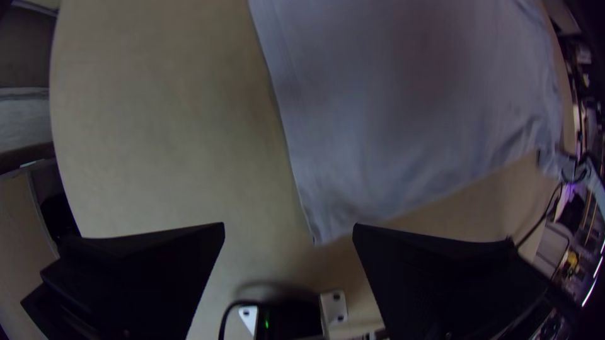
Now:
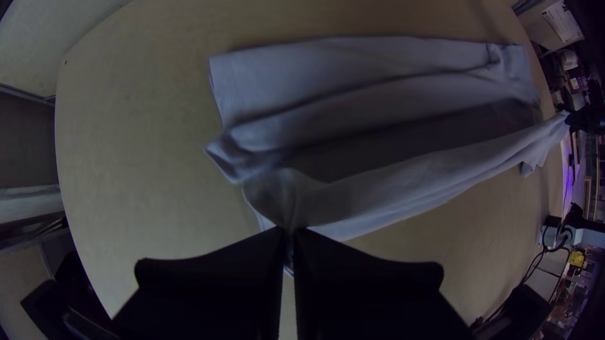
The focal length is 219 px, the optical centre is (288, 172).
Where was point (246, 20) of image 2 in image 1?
out of view
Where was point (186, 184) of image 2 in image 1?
out of view
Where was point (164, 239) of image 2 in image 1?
[139, 43]
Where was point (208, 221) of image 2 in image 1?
[192, 11]
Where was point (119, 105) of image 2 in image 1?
out of view
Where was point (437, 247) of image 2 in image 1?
[459, 80]
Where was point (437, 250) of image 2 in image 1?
[460, 83]
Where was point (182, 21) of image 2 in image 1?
out of view
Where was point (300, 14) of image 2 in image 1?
out of view
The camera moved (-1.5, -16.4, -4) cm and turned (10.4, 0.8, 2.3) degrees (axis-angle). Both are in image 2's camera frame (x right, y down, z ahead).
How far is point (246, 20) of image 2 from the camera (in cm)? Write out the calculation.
In image 1: out of view, so can't triangulate
Estimated depth ≈ 20.9 cm
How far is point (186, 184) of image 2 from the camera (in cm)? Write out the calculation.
In image 1: out of view, so can't triangulate
Estimated depth ≈ 20.5 cm
